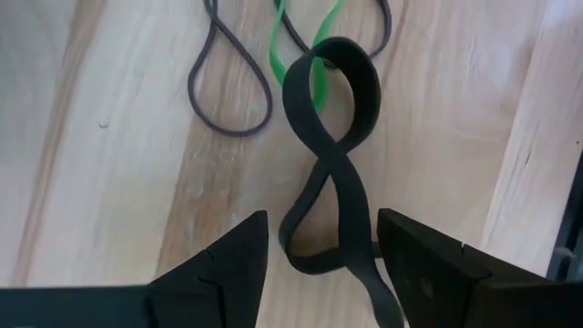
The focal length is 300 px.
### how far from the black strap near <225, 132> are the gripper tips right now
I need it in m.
0.049 meters

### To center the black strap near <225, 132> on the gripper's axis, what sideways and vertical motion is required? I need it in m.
0.037 meters left, 0.029 meters up

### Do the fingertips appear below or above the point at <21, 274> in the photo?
above

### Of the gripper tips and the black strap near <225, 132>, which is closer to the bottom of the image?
the gripper tips

